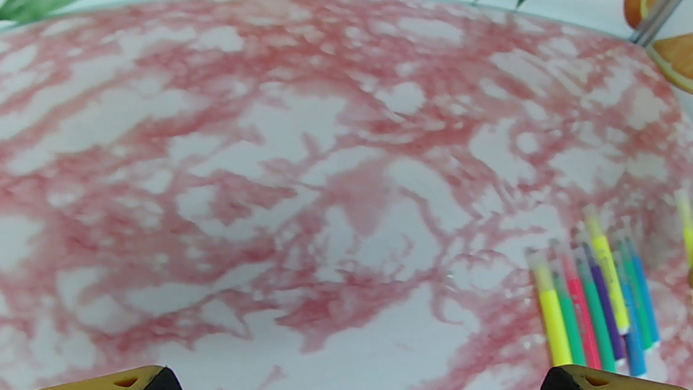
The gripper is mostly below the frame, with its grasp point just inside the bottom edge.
<question>How distant is the separate yellow pen seen at [688, 226] from the gripper fingertips?</question>
<answer>14.2 in.</answer>
